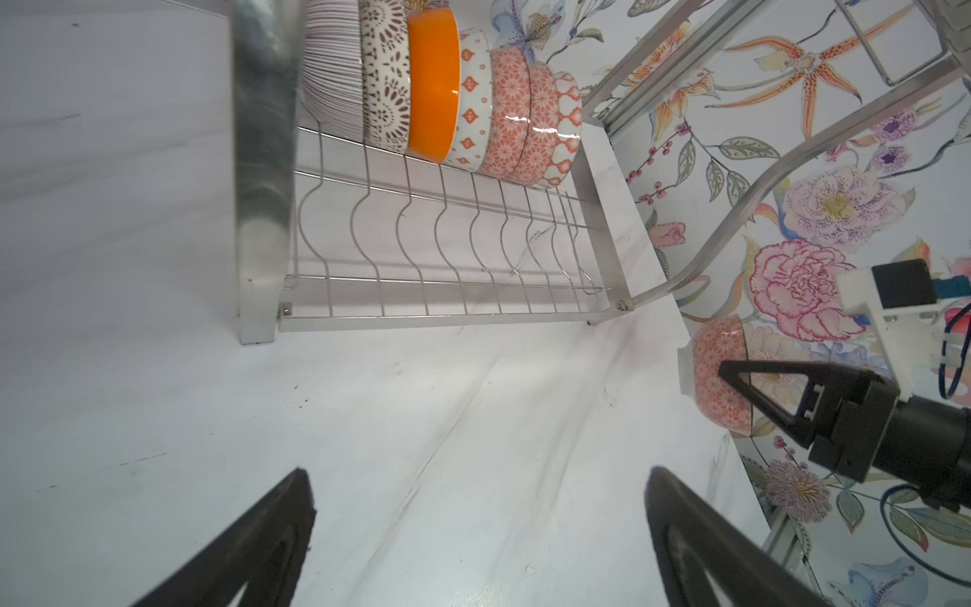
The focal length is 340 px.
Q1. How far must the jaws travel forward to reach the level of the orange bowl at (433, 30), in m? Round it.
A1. Looking down the gripper's axis, the fingertips are behind the orange bowl at (433, 30) by 0.26m.

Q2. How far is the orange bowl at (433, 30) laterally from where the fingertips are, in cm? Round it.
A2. Seen from the wrist camera, the orange bowl at (433, 30) is offset from the fingertips by 3cm left.

